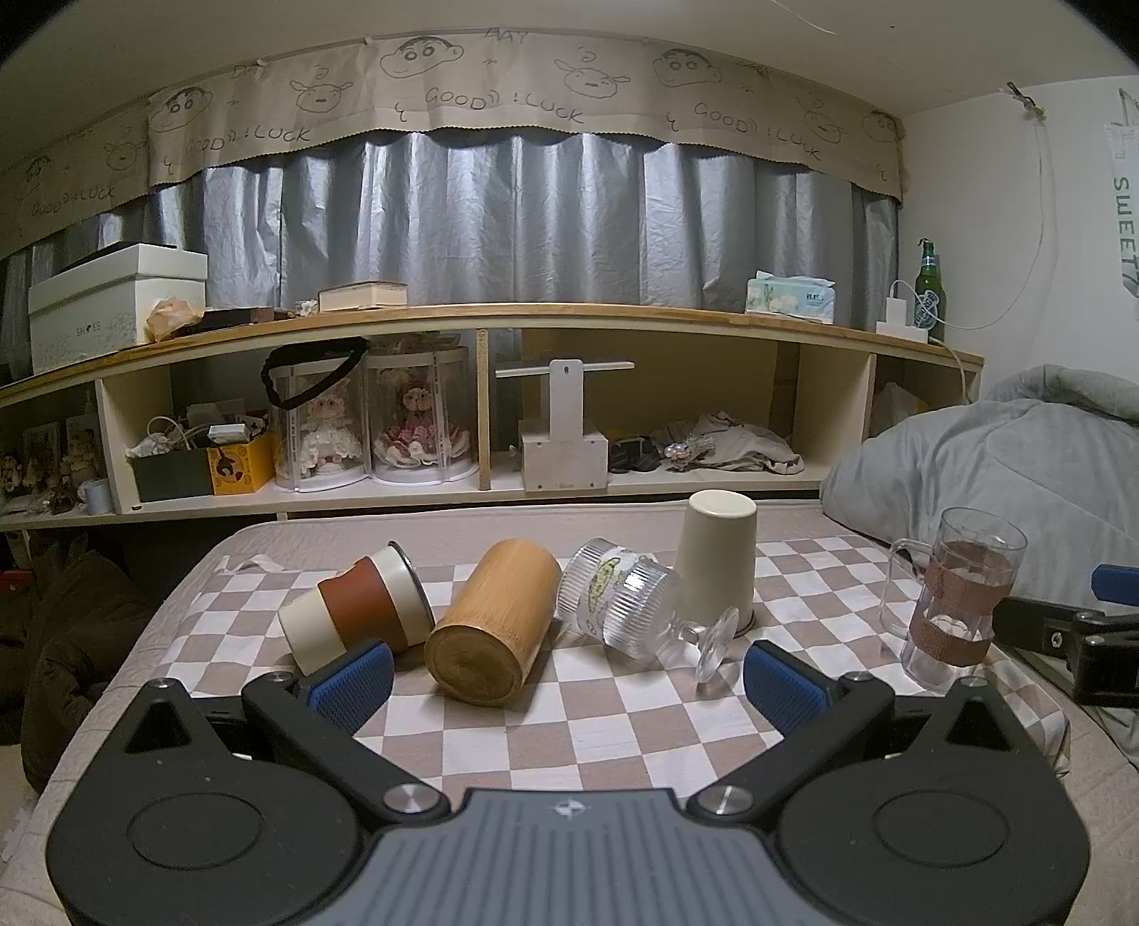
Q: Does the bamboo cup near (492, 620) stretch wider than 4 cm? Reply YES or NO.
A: YES.
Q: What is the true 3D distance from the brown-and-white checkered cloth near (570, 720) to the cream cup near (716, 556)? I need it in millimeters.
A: Around 162 mm.
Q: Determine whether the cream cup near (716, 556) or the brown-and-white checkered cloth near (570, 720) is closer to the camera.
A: The brown-and-white checkered cloth.
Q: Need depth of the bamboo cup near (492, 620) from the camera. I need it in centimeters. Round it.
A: Around 32 cm.
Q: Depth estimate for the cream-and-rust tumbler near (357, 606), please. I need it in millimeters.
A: Around 341 mm.
